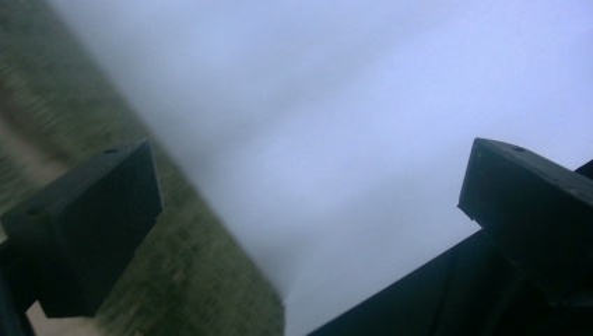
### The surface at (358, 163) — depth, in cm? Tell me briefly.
Looks like 22.3 cm.

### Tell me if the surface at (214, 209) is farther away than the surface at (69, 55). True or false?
true

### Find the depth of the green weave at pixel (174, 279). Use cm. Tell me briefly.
About 15.0 cm.

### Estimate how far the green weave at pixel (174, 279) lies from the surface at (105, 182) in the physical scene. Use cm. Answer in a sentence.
That's roughly 10.2 cm.

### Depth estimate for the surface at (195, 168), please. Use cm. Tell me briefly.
Roughly 21.5 cm from the viewpoint.

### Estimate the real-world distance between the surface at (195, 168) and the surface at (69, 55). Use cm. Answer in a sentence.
It's about 9.7 cm.

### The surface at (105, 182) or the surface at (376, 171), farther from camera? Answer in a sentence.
The surface at (376, 171) is further.

